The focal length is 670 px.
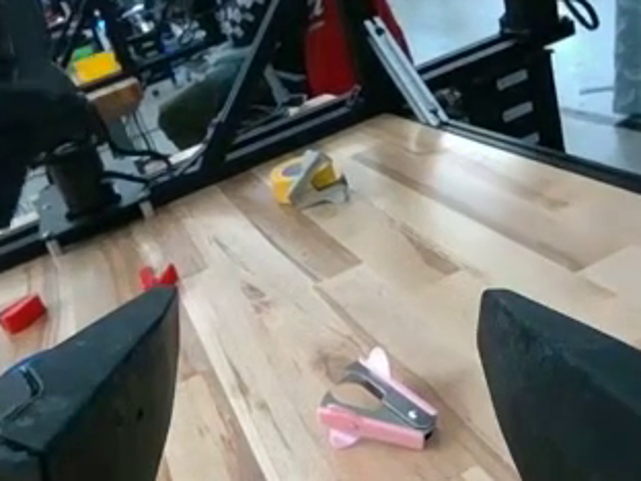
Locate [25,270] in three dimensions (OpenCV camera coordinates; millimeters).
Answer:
(-320, 32, 702)

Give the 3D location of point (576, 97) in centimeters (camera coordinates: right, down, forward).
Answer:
(97.2, -54.7, 258.1)

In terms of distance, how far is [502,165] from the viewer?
0.591 meters

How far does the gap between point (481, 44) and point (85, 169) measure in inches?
20.51

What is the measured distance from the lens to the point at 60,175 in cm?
70.9

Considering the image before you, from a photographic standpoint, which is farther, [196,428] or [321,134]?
[321,134]

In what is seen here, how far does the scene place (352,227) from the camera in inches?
22.34

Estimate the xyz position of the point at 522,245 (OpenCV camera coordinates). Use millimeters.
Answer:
(138, 3, 466)

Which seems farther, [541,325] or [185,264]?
[185,264]

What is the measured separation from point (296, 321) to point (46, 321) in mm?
252

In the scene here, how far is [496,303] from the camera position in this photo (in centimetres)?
10.5

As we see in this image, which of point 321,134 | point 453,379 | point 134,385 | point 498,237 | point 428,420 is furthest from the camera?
point 321,134

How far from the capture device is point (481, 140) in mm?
661

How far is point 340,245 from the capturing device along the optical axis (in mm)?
542

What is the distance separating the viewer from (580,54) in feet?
8.769

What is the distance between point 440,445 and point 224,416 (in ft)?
0.421

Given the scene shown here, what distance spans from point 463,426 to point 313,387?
9.4cm

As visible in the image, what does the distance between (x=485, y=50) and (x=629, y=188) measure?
16.31 inches

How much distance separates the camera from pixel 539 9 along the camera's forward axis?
0.807 m

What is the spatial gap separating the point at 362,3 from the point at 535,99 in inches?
11.40

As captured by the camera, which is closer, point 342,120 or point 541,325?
point 541,325

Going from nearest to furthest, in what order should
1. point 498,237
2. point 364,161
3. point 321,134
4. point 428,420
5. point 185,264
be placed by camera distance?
point 428,420
point 498,237
point 185,264
point 364,161
point 321,134

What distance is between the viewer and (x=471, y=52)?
0.857 meters
